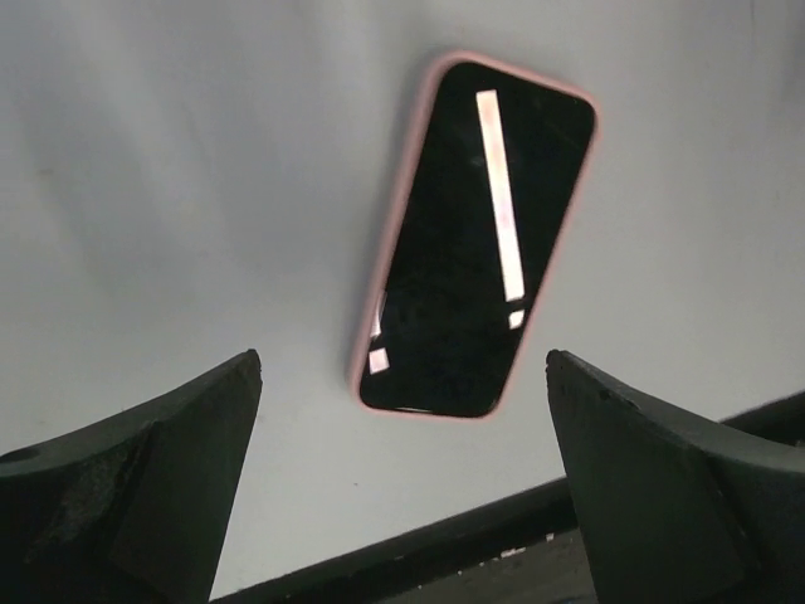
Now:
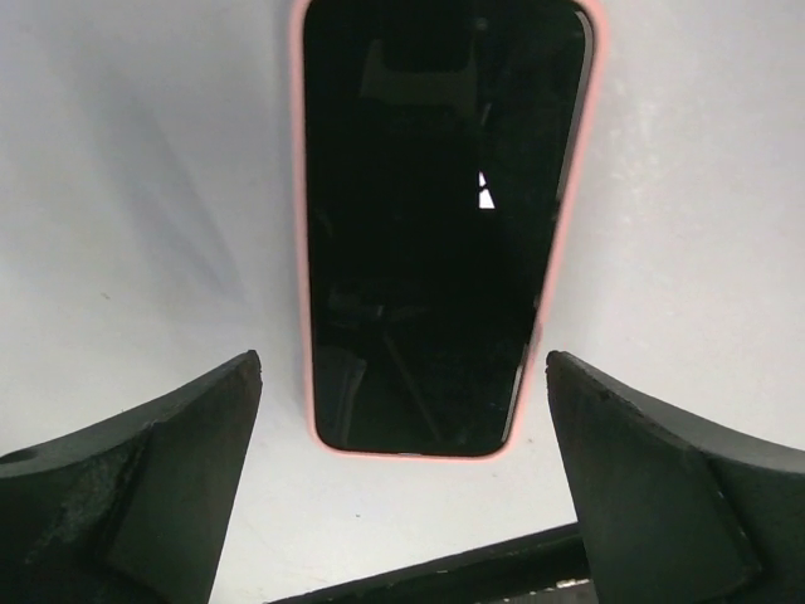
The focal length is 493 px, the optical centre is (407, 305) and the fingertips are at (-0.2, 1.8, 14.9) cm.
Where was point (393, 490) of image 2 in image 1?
[394, 454]
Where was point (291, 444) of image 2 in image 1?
[323, 406]
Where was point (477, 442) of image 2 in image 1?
[477, 404]
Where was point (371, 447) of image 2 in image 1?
[394, 406]
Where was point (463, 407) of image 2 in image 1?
[474, 372]
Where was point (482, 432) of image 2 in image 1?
[483, 395]
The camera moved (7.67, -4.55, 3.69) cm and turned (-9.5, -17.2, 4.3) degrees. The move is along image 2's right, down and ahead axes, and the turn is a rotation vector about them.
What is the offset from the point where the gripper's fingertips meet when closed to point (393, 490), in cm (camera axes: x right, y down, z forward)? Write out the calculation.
Match in image 1: (394, 454)
Lens distortion: small
With the camera's turn undone = (394, 454) rotated by (9.5, 17.2, -4.3) degrees = (552, 367)
Disparity in x = 552 − 393 = 159 px
Pixels from centre = 552 − 407 = 145 px
Depth = (focal length × move right − pixels from centre × move ahead) / disparity = (493 × 7.67 − 145 × 3.69) / 159 = (3781.31 − 535.05) / 159 = 3246.26 / 159 = 20.4 cm
Right of the camera = (x − centre x) × depth / focal length = (393 − 407) × 20.4 / 493 = -0.6 cm
Down from the camera = (y − centre y) × depth / focal length = (490 − 305) × 20.4 / 493 = 7.7 cm
Offset = (right, down, depth) − fingertips = (-0.6, 7.7, 20.4) − (-0.2, 1.8, 14.9) = (-0.4, 5.9, 5.5) cm
Would the fingertips close on that exact spot? no
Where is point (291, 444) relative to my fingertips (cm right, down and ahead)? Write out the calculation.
Match in image 1: (323, 406)
Lens distortion: small
With the camera's turn undone = (323, 406) rotated by (9.5, 17.2, -4.3) degrees = (477, 322)
Disparity in x = 477 − 291 = 186 px
Pixels from centre = 477 − 407 = 70 px
Depth = (focal length × move right − pixels from centre × move ahead) / disparity = (493 × 7.67 − 70 × 3.69) / 186 = (3781.31 − 258.3) / 186 = 3523.01 / 186 = 18.9 cm
Right of the camera = (x − centre x) × depth / focal length = (291 − 407) × 18.9 / 493 = -4.4 cm
Down from the camera = (y − centre y) × depth / focal length = (444 − 305) × 18.9 / 493 = 5.3 cm
Offset = (right, down, depth) − fingertips = (-4.4, 5.3, 18.9) − (-0.2, 1.8, 14.9) = (-4.2, 3.5, 4.0) cm
Would the fingertips close on that exact spot? no
